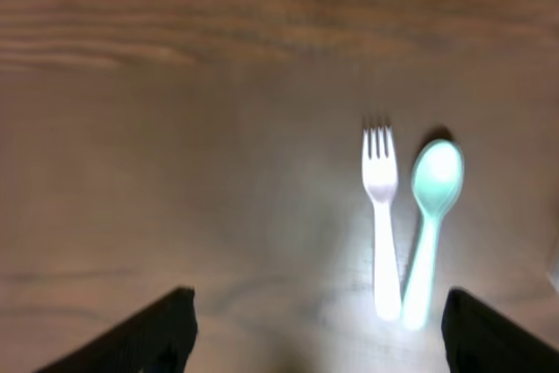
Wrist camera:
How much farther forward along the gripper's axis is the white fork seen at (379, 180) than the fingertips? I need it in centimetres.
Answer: approx. 16.0 centimetres
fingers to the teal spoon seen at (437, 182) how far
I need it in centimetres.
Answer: approx. 17.9 centimetres
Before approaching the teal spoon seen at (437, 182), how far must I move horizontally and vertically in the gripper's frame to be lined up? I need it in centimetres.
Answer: right: 9.1 centimetres; down: 3.3 centimetres
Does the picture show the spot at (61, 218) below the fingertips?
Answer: no
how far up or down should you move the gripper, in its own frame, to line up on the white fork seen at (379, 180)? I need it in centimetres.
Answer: down: 3.6 centimetres
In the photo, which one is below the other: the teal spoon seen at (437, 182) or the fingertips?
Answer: the fingertips
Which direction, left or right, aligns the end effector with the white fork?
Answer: right
